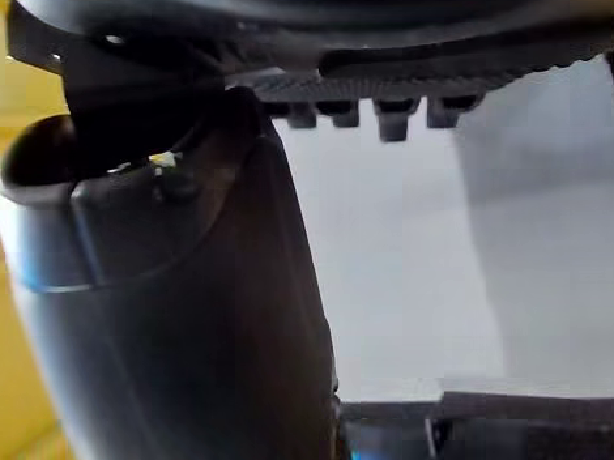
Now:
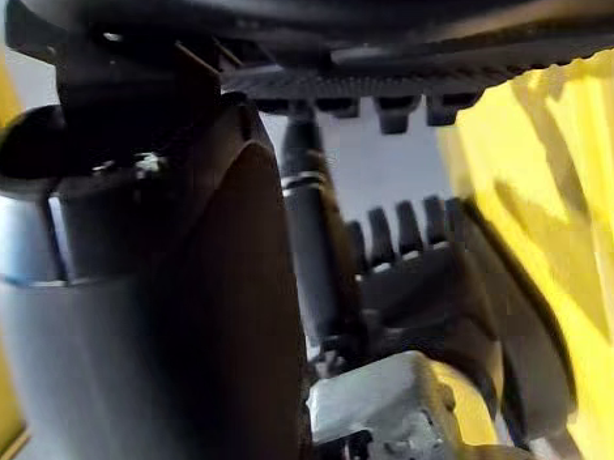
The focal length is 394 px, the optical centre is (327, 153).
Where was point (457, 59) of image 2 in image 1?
on the gripper
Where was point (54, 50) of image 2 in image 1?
on the gripper
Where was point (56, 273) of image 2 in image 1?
on the gripper
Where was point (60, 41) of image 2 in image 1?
on the gripper
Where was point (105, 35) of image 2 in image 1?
on the gripper
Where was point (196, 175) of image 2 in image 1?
on the gripper
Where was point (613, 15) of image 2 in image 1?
on the gripper
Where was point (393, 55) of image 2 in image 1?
on the gripper
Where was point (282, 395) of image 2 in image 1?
on the gripper
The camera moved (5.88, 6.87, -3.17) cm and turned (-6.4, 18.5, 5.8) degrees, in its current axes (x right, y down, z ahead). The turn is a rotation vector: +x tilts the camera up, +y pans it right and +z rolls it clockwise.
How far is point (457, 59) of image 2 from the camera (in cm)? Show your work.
Match in image 1: it moves with the camera, so can't triangulate
Depth by eye ≈ 6.7 cm
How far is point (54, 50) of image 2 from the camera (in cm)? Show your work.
Match in image 1: it moves with the camera, so can't triangulate
Depth by eye ≈ 6.3 cm
